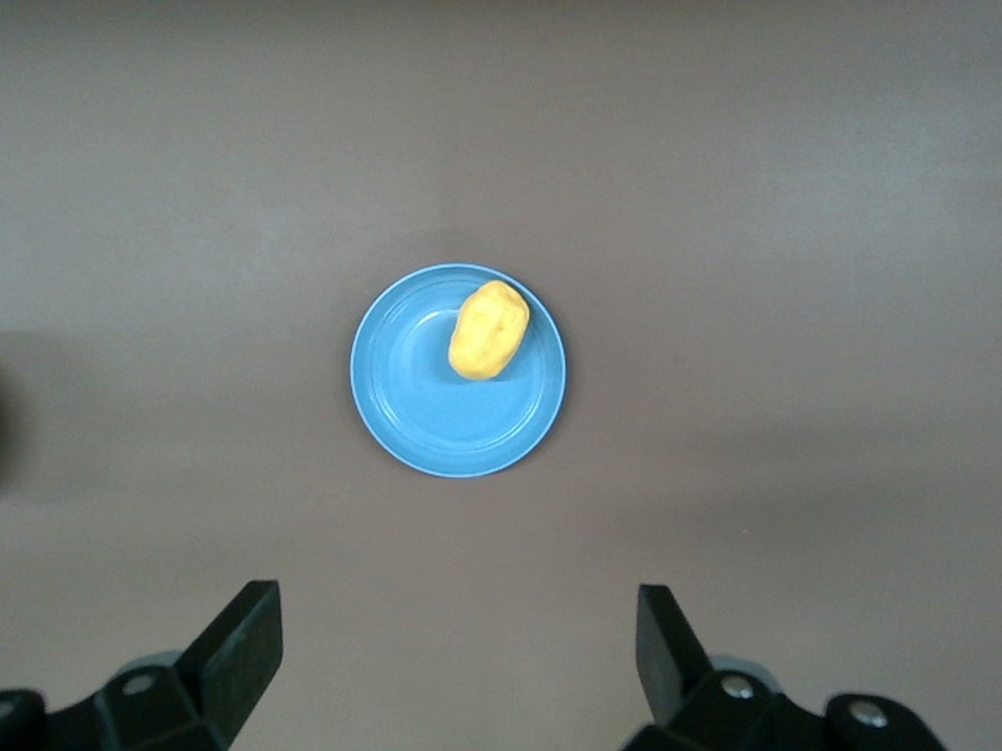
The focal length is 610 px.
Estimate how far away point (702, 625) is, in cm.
60.4
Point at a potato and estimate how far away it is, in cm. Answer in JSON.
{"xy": [487, 330], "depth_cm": 52.6}
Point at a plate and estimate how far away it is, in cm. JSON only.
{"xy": [421, 416], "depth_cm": 58.2}
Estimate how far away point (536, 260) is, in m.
0.570
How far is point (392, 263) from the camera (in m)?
0.575
